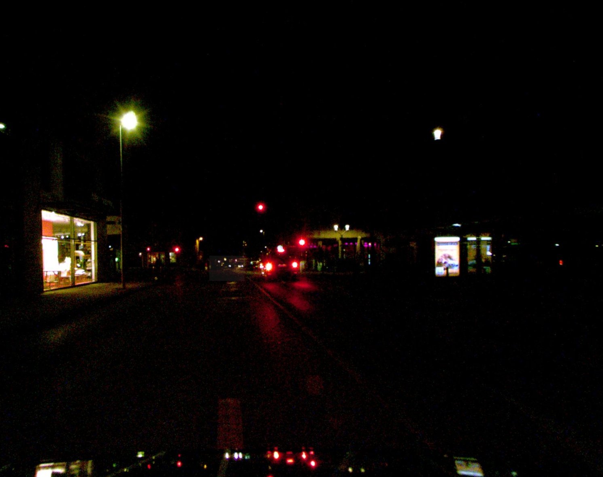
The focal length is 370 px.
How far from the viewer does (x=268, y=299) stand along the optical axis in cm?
1384

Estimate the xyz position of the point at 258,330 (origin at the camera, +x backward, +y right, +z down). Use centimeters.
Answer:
(-820, -100, 209)

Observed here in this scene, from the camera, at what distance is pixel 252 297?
14983mm

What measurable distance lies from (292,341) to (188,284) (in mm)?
16725

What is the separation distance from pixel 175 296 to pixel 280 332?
29.4 feet

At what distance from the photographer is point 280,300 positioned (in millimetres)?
13711

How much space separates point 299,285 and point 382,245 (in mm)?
21533

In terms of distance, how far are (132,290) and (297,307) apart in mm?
9321

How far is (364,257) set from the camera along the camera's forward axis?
3974 cm

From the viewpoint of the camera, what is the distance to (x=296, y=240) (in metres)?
46.7

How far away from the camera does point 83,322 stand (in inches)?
341

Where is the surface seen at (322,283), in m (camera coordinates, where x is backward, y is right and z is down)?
(-21.27, 0.96, 2.56)

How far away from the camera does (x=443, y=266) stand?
19.4 m

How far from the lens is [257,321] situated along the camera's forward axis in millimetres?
9322

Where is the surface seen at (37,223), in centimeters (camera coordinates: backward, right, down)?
(-1336, -1080, -67)

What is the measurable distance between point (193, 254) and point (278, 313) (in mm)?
52518

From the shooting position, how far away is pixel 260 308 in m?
11.6
